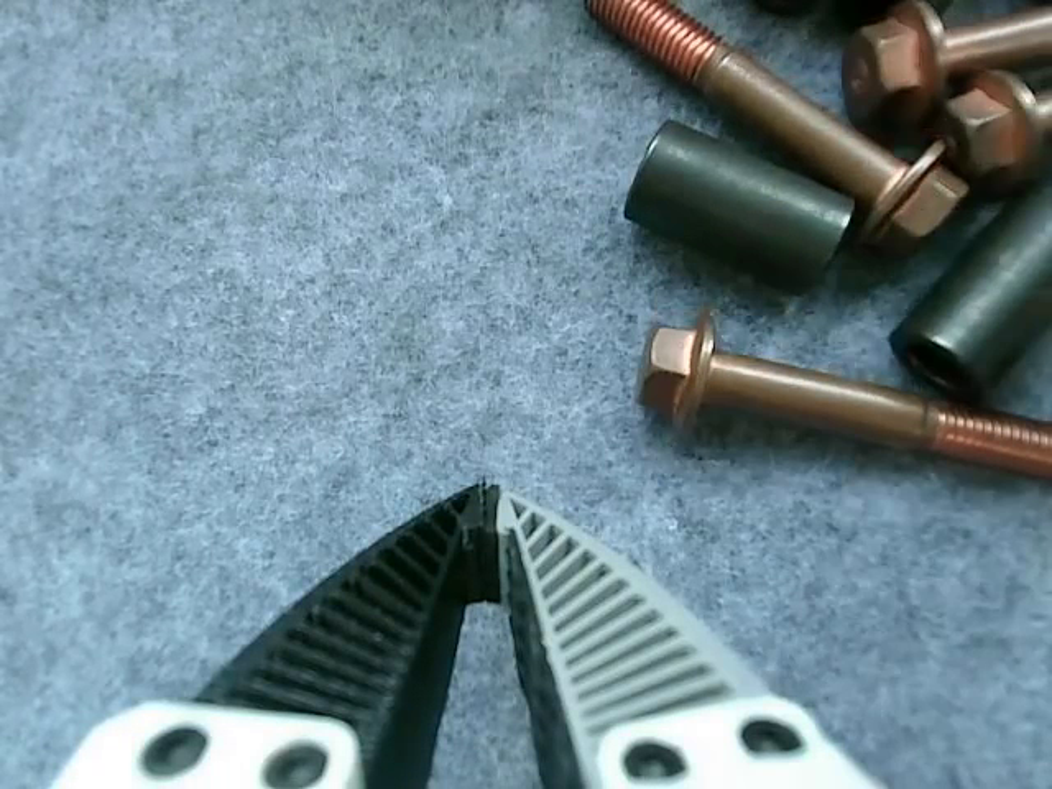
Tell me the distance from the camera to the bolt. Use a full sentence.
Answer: The estimated depth of the bolt from the camera is 159 mm.
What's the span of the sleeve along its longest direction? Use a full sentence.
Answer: End to end, the sleeve spans about 45 mm.
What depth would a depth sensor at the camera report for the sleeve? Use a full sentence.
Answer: The estimated depth of the sleeve from the camera is 157 mm.
